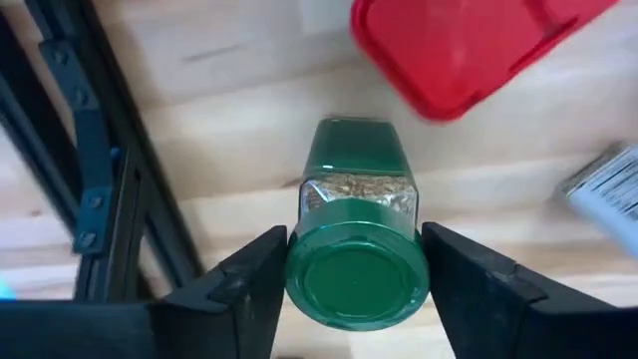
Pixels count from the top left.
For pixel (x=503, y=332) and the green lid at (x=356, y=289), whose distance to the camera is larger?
the green lid at (x=356, y=289)
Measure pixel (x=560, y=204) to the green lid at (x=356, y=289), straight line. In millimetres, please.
about 178 millimetres
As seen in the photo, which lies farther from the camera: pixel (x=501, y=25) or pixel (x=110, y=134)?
pixel (x=110, y=134)
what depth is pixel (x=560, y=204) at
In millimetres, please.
about 199 millimetres
